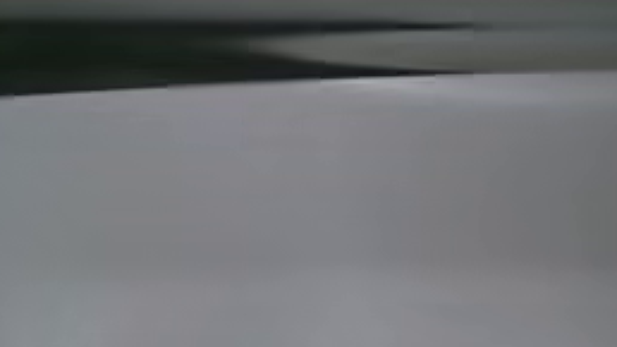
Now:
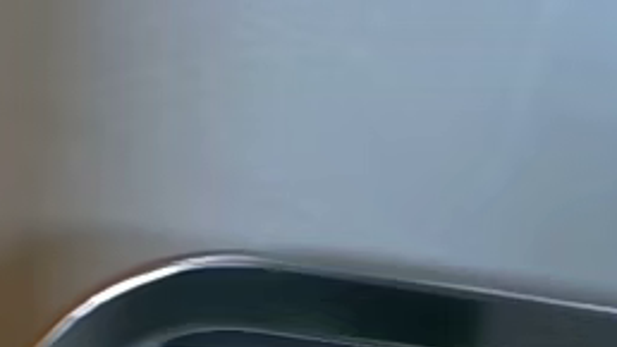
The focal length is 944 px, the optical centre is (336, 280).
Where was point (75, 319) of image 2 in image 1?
out of view
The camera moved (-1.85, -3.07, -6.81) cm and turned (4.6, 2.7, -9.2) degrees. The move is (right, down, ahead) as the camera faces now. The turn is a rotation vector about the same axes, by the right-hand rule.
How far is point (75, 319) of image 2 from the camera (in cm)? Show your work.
Same point in image 1: out of view, so can't triangulate
Estimated depth ≈ 14.3 cm
